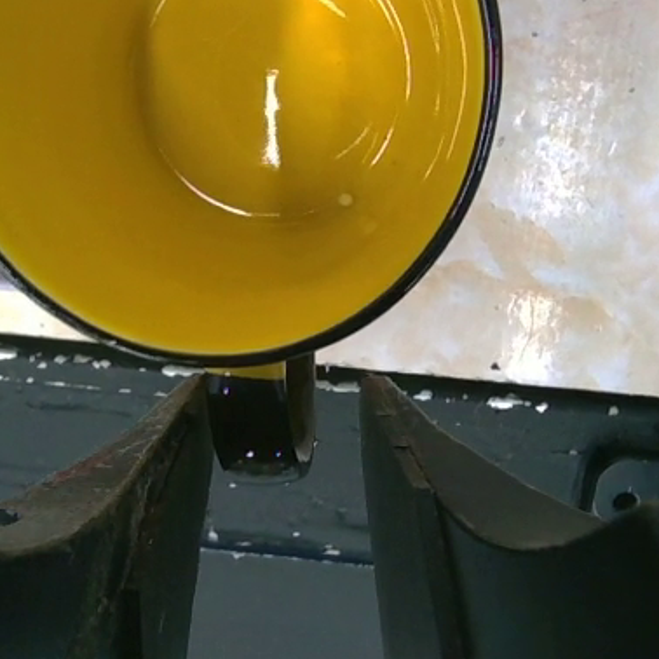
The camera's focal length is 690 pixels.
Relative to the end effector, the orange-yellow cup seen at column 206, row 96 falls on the left.
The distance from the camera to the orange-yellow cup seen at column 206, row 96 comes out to 16.9 cm.
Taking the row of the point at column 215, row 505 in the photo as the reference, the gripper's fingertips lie above it.
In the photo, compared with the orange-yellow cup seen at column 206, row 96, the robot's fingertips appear lower.
